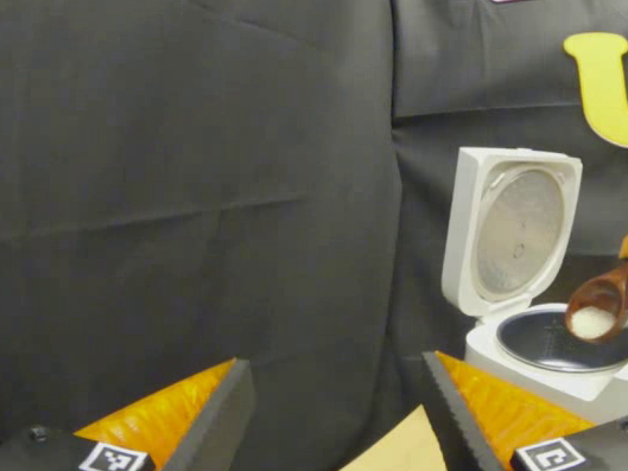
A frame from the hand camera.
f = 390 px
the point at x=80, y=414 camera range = 0.476 m
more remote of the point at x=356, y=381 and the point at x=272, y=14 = The point at x=356, y=381
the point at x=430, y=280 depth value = 1.071 m
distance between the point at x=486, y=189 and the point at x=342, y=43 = 0.700 m
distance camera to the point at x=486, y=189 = 0.436 m
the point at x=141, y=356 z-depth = 0.565 m
